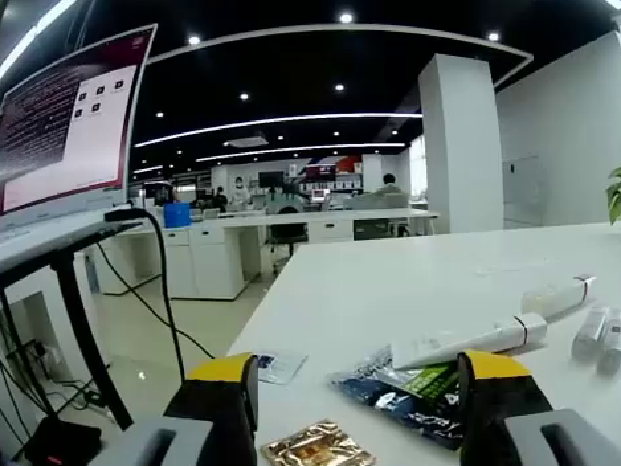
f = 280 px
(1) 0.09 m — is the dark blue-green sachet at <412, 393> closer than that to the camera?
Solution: no
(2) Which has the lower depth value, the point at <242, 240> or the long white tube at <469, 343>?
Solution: the long white tube at <469, 343>
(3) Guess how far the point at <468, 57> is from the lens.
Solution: 2.45 m
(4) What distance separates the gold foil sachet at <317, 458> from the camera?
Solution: 0.15 m
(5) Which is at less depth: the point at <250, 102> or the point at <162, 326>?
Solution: the point at <162, 326>
